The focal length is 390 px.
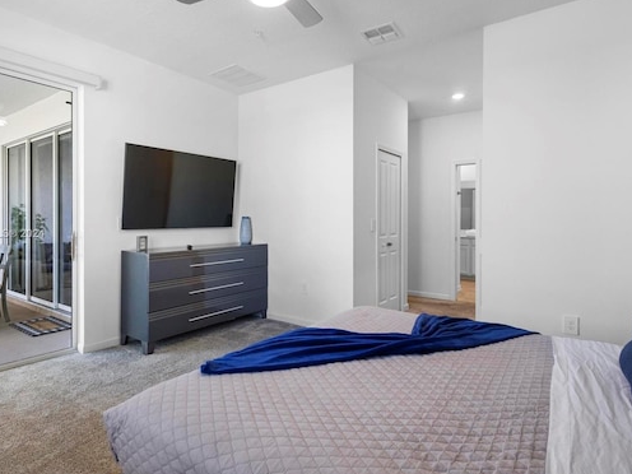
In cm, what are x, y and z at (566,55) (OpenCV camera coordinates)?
(187, -136, 308)

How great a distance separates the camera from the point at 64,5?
2.83 m

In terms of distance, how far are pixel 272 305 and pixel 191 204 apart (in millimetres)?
1562

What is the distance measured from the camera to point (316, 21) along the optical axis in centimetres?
253

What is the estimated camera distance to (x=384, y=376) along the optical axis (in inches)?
61.4

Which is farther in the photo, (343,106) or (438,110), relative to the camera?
(438,110)

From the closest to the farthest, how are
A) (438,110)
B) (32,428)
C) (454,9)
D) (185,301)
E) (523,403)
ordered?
(523,403)
(32,428)
(454,9)
(185,301)
(438,110)

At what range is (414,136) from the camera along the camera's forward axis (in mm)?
6571

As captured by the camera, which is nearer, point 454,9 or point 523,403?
point 523,403

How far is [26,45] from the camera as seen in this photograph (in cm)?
298

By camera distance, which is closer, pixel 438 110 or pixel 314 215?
pixel 314 215

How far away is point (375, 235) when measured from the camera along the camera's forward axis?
4.63 meters

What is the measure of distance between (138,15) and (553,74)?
3248 millimetres

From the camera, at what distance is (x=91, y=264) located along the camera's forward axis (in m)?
3.47

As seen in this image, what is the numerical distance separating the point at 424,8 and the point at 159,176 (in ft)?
9.32

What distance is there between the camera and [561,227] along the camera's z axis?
313cm

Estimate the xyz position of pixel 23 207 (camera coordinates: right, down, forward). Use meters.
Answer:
(-2.60, -0.27, 3.32)

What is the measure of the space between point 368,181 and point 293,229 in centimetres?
102

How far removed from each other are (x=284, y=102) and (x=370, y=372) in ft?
12.3

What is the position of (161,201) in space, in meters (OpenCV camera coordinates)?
(-1.63, -0.37, 4.02)

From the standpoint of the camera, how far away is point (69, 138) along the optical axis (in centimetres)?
348

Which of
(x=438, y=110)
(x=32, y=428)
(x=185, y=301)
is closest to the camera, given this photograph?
(x=32, y=428)

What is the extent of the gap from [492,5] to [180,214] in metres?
3.40
